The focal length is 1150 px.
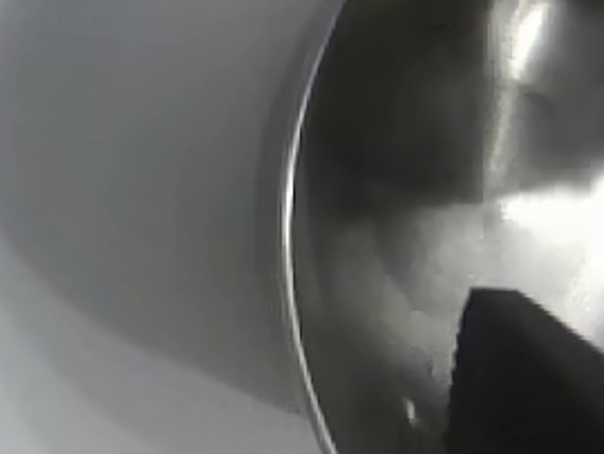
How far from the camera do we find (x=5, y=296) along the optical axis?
1.026ft

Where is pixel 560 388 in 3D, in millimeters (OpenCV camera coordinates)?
(21, 13, 102)

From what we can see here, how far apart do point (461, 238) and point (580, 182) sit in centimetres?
4.0

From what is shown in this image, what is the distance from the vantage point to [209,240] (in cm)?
33.2

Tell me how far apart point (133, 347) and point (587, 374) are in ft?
0.773

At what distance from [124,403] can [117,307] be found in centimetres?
2.7

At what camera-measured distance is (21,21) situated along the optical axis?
0.310 m

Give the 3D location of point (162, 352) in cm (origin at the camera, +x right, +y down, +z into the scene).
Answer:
(-4.0, 3.5, 33.1)

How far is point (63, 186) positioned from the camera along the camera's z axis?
317 millimetres

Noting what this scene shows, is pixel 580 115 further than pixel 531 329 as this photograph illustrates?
Yes

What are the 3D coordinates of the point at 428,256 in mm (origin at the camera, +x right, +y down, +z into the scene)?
(35, 8, 336)

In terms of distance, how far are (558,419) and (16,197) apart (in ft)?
0.772

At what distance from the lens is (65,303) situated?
319 millimetres

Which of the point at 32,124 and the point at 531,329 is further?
the point at 32,124

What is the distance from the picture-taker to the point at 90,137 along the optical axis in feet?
1.043

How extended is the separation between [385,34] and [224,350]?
0.334ft

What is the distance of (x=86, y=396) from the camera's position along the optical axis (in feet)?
1.064

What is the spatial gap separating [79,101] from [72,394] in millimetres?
81

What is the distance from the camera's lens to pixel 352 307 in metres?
0.326

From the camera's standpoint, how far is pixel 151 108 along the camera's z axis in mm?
321
